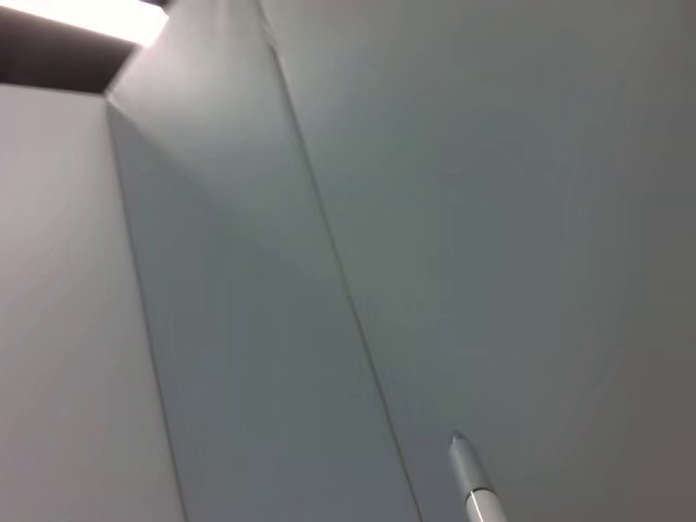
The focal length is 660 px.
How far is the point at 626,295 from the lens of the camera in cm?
46.0

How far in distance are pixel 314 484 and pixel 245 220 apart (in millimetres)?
323

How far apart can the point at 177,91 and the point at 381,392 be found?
0.555 meters

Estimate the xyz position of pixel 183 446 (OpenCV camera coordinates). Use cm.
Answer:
(-23.3, 24.9, 89.9)

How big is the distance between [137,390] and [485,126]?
634 millimetres

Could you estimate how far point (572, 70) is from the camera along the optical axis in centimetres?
49.7

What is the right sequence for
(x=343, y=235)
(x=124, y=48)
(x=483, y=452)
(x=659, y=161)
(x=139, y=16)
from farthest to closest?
(x=124, y=48), (x=139, y=16), (x=343, y=235), (x=483, y=452), (x=659, y=161)

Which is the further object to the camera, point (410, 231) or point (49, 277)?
point (49, 277)

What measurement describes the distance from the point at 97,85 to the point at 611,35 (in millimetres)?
2471

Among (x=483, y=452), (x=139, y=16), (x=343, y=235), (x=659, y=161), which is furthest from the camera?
(x=139, y=16)

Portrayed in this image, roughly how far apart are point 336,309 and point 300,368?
0.087 meters

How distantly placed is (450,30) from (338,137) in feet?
0.530

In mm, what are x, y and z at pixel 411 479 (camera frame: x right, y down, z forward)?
(52, 197, 601)

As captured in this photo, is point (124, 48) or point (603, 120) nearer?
point (603, 120)

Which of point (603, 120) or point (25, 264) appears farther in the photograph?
point (25, 264)

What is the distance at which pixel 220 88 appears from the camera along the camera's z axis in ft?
2.821

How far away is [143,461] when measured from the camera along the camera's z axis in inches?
35.05

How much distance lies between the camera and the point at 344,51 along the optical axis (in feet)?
2.252

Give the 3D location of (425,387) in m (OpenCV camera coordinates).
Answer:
(0.064, 0.112, 0.592)

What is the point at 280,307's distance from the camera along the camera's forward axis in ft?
2.472

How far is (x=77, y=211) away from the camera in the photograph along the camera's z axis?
39.61 inches

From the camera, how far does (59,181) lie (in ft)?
3.320

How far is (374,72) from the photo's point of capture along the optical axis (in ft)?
2.140
